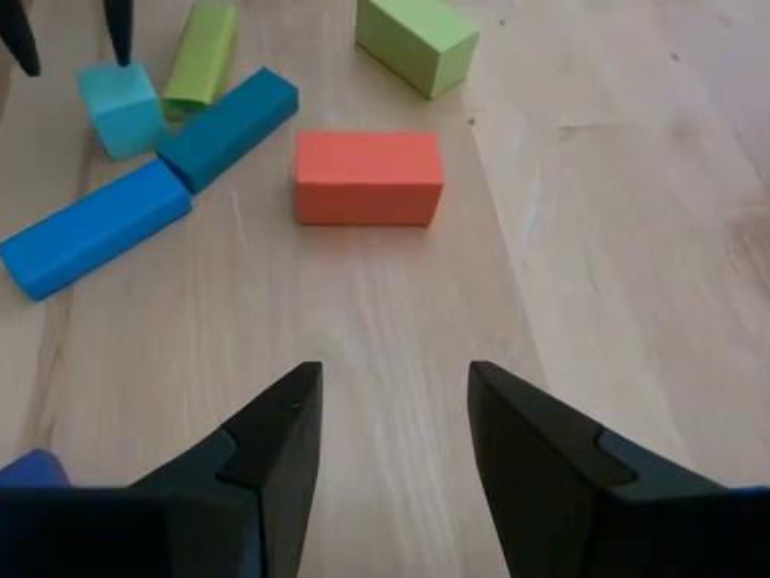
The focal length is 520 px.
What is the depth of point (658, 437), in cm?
19.7
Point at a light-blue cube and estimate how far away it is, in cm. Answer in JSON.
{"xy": [116, 89], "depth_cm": 22.7}
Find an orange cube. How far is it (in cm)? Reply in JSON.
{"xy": [369, 174], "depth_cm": 21.3}
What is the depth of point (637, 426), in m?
0.198
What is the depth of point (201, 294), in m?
0.217
